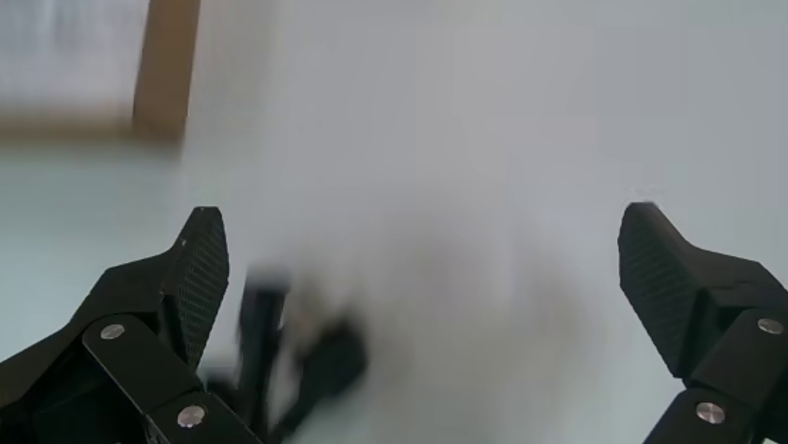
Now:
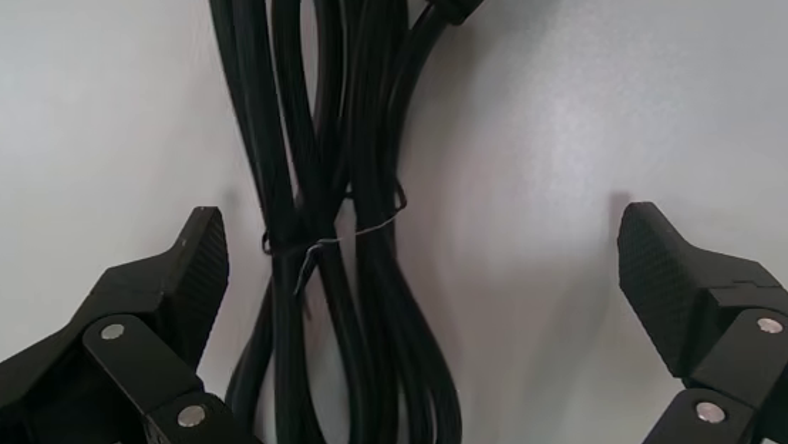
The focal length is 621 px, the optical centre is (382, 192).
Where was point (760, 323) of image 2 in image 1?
on the gripper
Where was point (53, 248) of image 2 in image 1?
out of view
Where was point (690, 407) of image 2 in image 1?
on the gripper
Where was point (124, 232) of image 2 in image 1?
out of view
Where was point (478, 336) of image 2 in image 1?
out of view
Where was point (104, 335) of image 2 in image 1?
on the gripper
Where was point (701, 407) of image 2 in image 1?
on the gripper
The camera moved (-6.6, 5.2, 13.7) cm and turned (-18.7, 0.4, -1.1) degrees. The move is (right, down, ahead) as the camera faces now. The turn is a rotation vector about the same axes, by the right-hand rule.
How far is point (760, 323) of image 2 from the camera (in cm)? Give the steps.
Same point in image 1: it moves with the camera, so can't triangulate
Estimated depth: about 10.3 cm
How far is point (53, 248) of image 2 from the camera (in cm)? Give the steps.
Same point in image 1: out of view, so can't triangulate
Estimated depth: about 17.8 cm
